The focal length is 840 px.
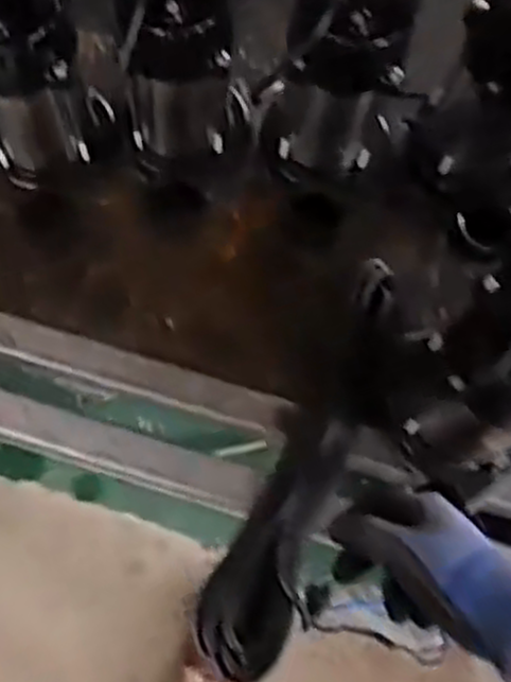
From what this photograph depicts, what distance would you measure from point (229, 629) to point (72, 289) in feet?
1.07

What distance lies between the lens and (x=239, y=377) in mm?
778

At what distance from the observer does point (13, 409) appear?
0.75 meters

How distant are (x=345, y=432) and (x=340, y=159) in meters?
0.24

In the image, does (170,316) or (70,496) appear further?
(70,496)

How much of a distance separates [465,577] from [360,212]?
34.2cm

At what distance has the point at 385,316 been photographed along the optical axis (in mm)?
739

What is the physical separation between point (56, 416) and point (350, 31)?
1.344 feet

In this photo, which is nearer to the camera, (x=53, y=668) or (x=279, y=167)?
(x=279, y=167)

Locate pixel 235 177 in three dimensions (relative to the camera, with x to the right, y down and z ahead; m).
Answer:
(-0.020, -0.161, 0.810)

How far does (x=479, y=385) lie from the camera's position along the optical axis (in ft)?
1.84

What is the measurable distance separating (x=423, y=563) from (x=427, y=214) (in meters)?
0.36

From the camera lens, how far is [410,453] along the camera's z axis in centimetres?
73.0

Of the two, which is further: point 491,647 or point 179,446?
point 179,446

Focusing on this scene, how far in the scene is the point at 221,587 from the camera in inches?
27.71

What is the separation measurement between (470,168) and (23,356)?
0.44 metres

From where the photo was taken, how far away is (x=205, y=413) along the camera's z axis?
2.509ft

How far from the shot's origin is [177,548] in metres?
1.47

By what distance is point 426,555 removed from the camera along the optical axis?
1.897 ft

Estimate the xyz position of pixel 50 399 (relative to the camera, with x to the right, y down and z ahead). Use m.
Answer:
(-0.184, 0.049, 0.769)

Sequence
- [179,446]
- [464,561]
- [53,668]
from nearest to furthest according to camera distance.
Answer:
[464,561] → [179,446] → [53,668]

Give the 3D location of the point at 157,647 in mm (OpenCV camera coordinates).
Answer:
(-159, 478, 1446)

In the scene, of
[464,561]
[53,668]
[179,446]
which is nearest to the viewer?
[464,561]
